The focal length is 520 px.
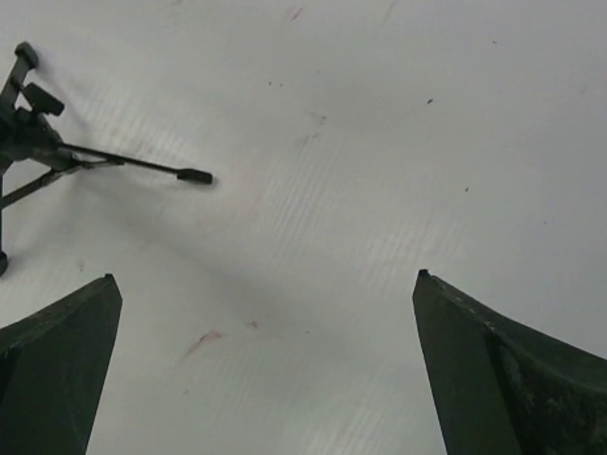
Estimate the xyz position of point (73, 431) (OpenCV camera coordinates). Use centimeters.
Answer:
(-5.2, 4.6, 11.4)

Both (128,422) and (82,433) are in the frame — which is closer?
(82,433)

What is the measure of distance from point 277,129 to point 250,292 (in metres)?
0.112

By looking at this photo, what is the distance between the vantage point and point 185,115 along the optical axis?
355 millimetres

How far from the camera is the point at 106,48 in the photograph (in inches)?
14.17

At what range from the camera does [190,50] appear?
0.359 m

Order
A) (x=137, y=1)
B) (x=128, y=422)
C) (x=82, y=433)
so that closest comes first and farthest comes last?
(x=82, y=433), (x=128, y=422), (x=137, y=1)

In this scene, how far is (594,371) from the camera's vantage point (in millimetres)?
80

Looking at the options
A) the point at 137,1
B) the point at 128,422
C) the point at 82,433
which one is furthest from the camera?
the point at 137,1

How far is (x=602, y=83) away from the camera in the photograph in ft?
1.162

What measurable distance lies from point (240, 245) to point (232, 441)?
12.7cm

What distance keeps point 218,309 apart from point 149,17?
8.31 inches

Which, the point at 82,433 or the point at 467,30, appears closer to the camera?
the point at 82,433

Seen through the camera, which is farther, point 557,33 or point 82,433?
point 557,33

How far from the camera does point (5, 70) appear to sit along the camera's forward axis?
0.359 metres

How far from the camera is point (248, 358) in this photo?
34.1 cm

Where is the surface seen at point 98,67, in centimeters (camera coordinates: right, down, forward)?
(-14.5, -11.3, 35.9)

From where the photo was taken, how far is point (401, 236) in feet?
1.139

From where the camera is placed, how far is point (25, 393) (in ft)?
0.308

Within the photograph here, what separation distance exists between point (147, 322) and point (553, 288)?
26.9 cm

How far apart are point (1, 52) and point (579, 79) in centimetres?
40.6

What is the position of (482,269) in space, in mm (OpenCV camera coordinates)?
(118, 28, 345)

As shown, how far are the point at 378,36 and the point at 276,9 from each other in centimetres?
7.4
